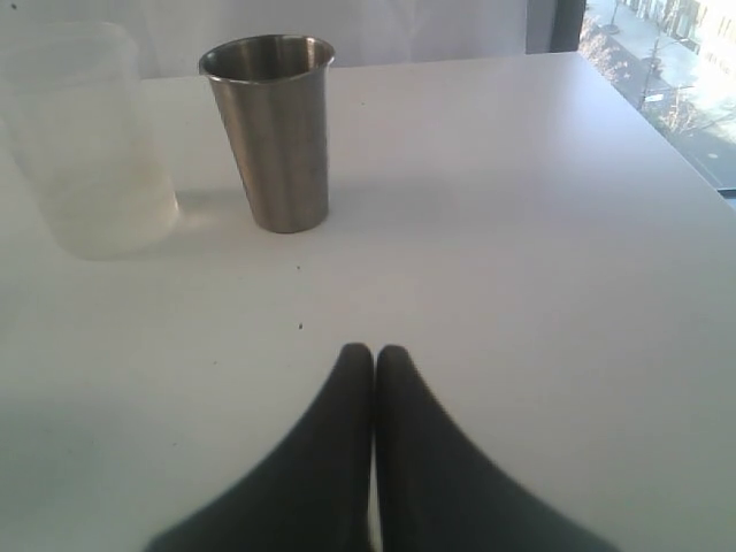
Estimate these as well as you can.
(1) Give me the range from the camera to the steel tumbler at pixel column 271, row 129. In cm, please.
Solution: 36.6 cm
(2) Give me the depth of the surface at column 700, row 267. In cm, please.
Solution: 36.9 cm
(3) Camera-wise, the surface at column 661, row 77 or the surface at column 544, row 331, which is closer?
Solution: the surface at column 544, row 331
(4) What's the range from the camera to the frosted whitish cup at pixel column 85, row 144 in cm?
Solution: 36.9 cm
